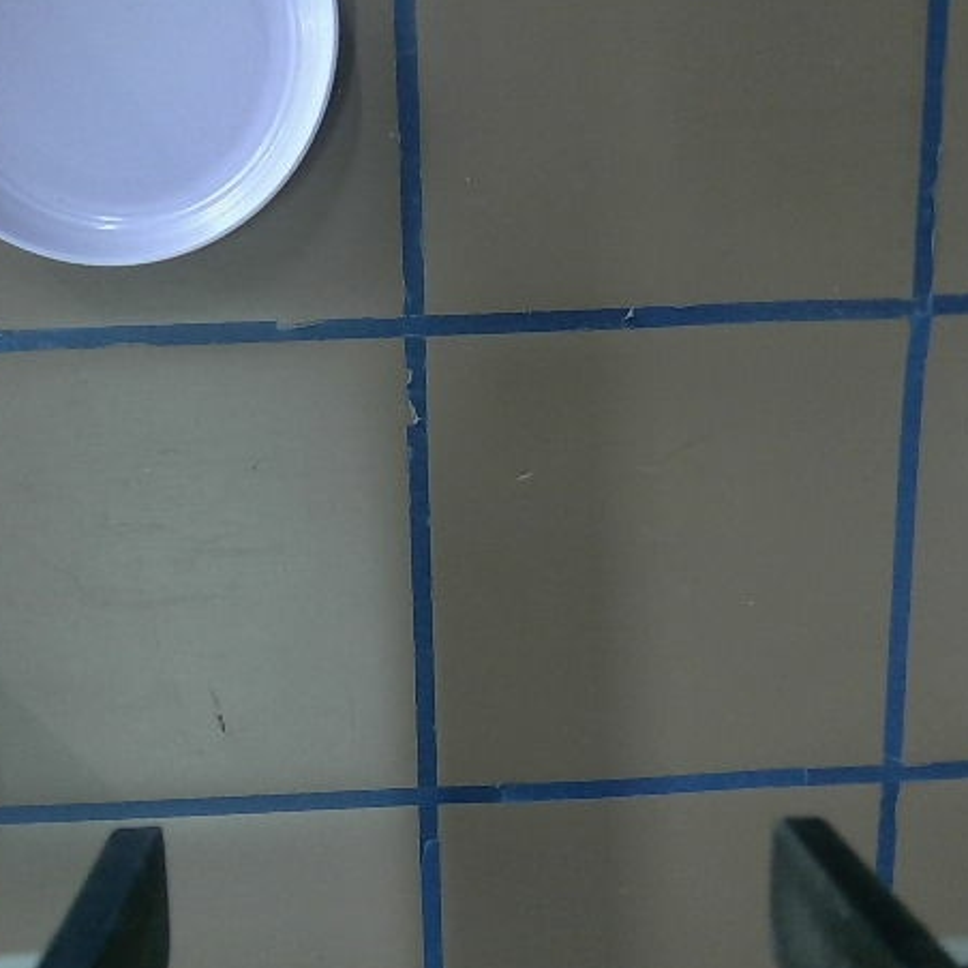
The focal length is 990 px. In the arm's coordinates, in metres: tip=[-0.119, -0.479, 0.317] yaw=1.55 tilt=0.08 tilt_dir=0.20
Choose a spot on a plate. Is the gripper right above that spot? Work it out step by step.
Plate: at (110, 116)
Going straight down, the gripper lands at: (399, 487)
Gap right in the image ≈ -0.130 m
Gap up in the image ≈ 0.171 m
Image right, in the arm's axes = (cos(yaw), sin(yaw)) = (cos(1.55), sin(1.55)) = (0.021, 1.000)
Image up, in the arm's axes = (-sin(yaw), cos(yaw)) = (-1.000, 0.021)
Move = gap right * image right + gap up * image up = -0.130 * (0.021, 1.000) + 0.171 * (-1.000, 0.021) = (-0.174, -0.126) m
New position = tip + move = (-0.119, -0.479) + (-0.174, -0.126) = (-0.293, -0.605) m
Length of the move = sqrt((-0.174)^2 + (-0.126)^2) = 0.215 m
Lined up (within 0.02 m)? 0.215 >= 0.02, so no
